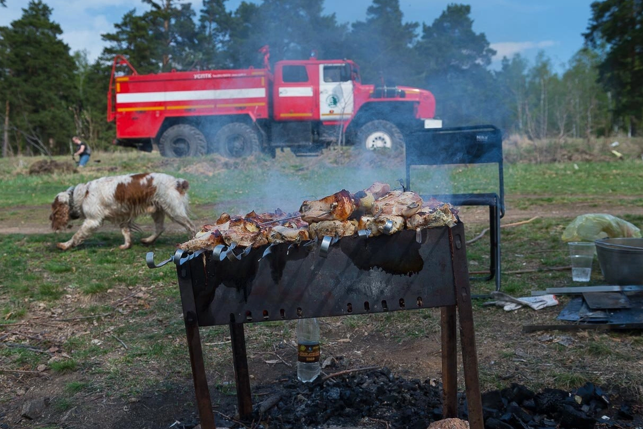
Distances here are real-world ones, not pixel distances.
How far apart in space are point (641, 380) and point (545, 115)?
58.8ft

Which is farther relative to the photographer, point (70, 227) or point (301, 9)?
point (301, 9)

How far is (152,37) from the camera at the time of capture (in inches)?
1279

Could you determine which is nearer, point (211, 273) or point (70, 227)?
point (211, 273)

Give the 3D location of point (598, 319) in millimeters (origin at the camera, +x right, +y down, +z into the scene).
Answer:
(1919, 727, 3489)

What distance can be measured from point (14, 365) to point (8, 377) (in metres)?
0.17

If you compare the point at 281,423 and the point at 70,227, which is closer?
the point at 281,423

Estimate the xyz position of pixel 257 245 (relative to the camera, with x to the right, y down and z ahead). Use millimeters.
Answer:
(-232, 113, 1825)

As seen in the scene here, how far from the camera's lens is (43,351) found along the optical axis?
3.57 metres

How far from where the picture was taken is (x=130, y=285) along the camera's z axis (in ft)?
16.7

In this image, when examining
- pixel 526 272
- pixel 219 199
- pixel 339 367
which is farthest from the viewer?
pixel 219 199

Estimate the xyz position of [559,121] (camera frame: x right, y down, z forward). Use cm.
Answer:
(832, -326, 1765)

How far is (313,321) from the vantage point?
9.06 feet

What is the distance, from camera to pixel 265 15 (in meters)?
10.8

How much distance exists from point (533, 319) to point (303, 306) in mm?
2571

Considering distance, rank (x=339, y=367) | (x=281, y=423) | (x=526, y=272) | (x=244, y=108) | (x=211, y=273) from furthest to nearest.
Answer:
(x=244, y=108) → (x=526, y=272) → (x=339, y=367) → (x=281, y=423) → (x=211, y=273)

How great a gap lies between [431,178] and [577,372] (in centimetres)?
804

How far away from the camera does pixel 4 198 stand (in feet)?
36.9

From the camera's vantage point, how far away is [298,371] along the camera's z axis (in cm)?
297

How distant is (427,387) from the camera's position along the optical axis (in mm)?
2721

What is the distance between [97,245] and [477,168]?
406 inches

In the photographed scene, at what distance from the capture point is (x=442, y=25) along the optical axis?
13724 millimetres

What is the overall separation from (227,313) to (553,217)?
6.52 metres
